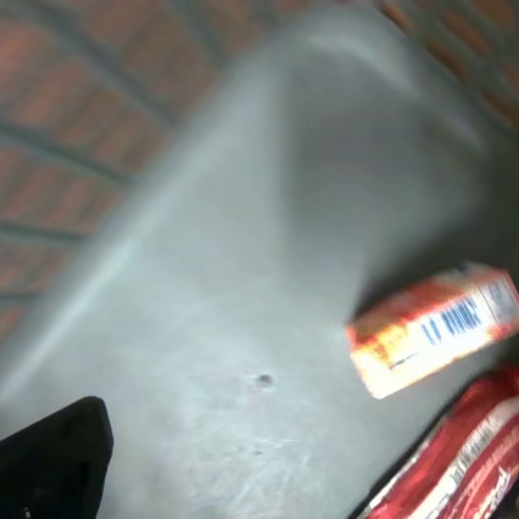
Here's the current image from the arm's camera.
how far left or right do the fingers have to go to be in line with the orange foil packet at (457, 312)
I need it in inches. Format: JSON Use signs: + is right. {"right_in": 2}
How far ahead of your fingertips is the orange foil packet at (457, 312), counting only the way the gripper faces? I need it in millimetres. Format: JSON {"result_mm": 97}
